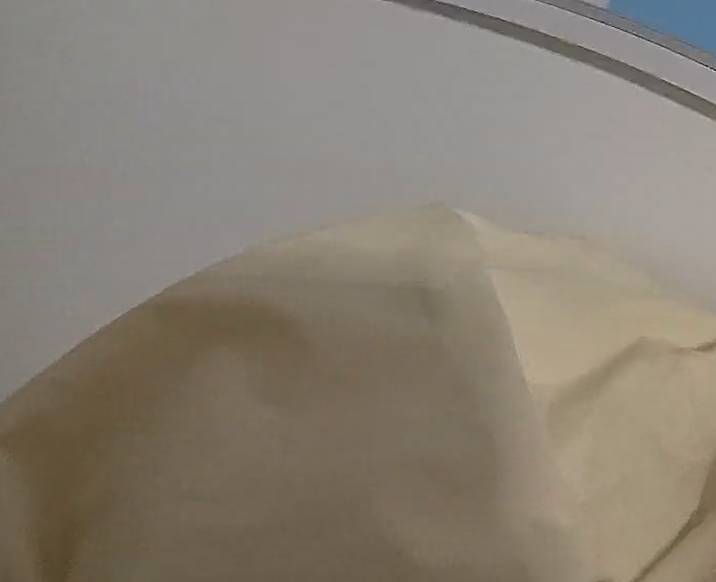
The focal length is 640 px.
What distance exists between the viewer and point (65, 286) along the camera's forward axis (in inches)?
14.76

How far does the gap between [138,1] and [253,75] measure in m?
0.082

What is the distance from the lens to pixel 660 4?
0.216m

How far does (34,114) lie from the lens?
34.8 cm

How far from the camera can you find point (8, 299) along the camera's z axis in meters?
0.414

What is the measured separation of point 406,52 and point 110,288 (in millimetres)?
208

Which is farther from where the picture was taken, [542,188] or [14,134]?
[14,134]

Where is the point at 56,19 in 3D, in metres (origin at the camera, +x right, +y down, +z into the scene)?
(-0.180, -0.166, 0.321)

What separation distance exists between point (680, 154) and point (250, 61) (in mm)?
193

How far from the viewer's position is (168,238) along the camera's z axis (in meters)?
0.331

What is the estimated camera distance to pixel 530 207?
269 millimetres

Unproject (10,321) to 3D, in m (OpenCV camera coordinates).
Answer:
(-0.254, 0.005, 0.421)

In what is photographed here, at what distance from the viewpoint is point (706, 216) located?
0.786 ft

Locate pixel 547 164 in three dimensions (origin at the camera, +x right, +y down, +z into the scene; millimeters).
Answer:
(76, -56, 262)

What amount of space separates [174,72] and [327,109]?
85 millimetres

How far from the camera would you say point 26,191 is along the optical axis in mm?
368

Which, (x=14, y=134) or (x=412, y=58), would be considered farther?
(x=14, y=134)

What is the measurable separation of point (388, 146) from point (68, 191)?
7.58 inches

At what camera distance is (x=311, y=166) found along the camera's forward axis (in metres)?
0.300

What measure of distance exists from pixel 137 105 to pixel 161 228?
0.067 metres
